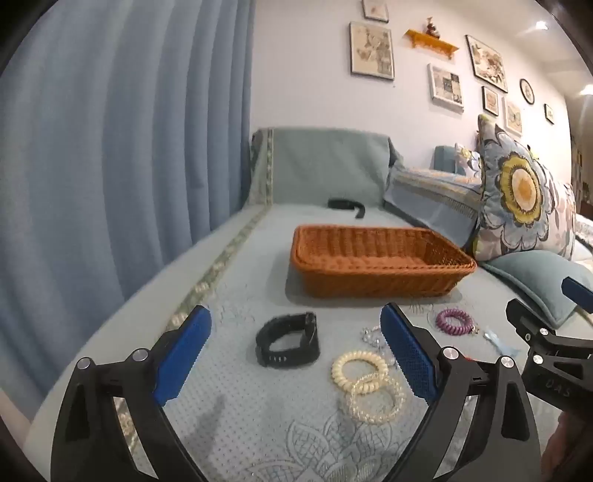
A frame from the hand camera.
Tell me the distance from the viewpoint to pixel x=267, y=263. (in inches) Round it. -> About 16 inches.
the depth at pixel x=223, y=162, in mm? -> About 840 millimeters.
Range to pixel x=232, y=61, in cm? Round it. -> About 83 centimeters.
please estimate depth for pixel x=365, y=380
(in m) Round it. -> About 0.18 meters.
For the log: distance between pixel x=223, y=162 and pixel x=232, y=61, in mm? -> About 581 millimeters.
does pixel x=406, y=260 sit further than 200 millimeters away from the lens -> Yes.
